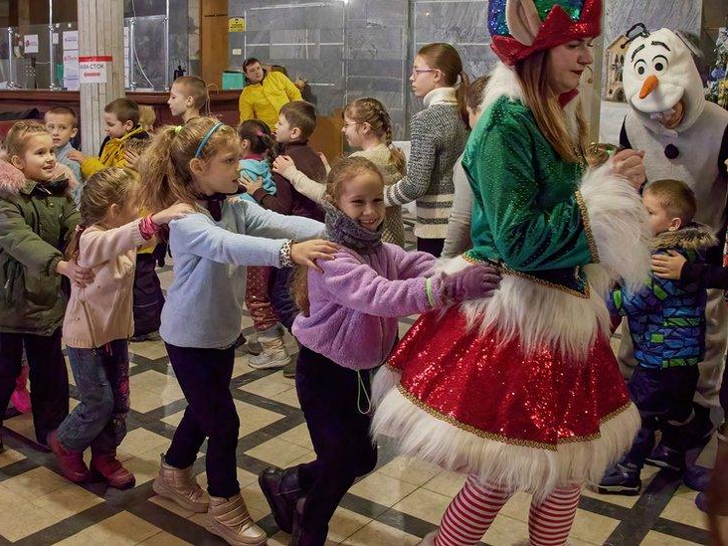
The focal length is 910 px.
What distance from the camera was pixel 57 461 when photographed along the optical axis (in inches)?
133

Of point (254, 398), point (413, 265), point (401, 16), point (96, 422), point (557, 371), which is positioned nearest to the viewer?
point (557, 371)

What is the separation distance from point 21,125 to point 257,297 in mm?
1711

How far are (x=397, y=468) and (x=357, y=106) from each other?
1.60m

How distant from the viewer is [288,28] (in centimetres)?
1096

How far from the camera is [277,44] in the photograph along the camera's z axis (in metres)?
11.1

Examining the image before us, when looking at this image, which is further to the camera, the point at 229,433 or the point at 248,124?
the point at 248,124

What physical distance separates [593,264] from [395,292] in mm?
466

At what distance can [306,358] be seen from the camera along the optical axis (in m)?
2.47

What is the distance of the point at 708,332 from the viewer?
3.73 meters

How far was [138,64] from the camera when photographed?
487 inches

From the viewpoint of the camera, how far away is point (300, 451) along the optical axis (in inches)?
139

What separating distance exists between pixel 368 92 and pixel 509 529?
793 cm

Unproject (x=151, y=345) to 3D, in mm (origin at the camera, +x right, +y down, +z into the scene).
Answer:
(-1150, 393, 4886)

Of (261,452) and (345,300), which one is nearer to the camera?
(345,300)

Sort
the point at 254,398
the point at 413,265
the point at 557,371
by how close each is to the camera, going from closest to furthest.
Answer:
1. the point at 557,371
2. the point at 413,265
3. the point at 254,398

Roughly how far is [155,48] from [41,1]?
572 cm

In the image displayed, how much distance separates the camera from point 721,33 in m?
7.76

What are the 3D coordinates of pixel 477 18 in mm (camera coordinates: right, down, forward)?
(1156, -2588, 9292)

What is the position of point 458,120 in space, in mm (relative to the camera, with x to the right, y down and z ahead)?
(396, -635, 3812)

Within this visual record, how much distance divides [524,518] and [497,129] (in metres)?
1.52

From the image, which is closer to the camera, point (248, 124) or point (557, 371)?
point (557, 371)

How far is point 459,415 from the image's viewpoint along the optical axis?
6.68ft
